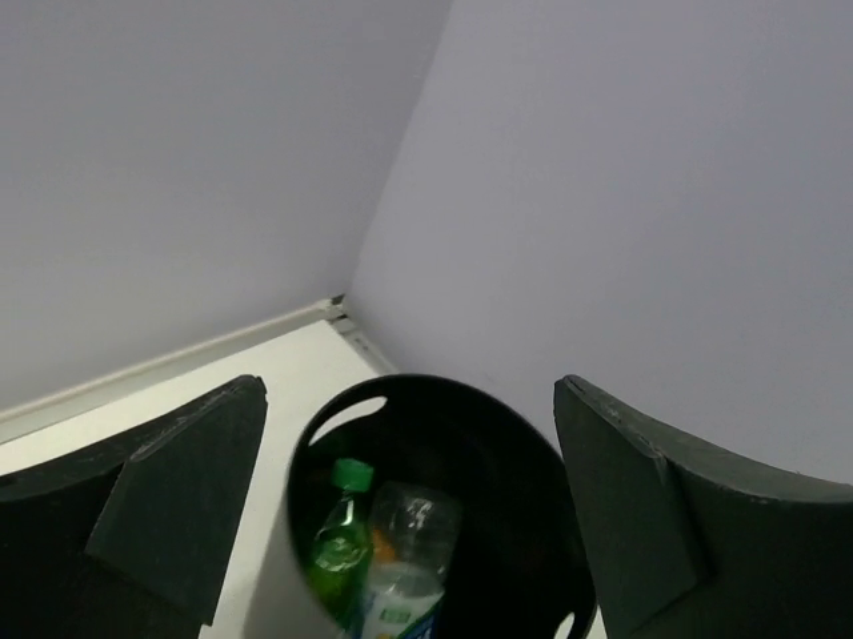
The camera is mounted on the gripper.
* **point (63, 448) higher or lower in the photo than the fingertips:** lower
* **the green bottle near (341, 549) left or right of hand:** left
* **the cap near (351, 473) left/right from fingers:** left by 5.1 cm
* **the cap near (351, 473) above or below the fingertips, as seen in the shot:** below
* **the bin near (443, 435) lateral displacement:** right by 1.6 cm
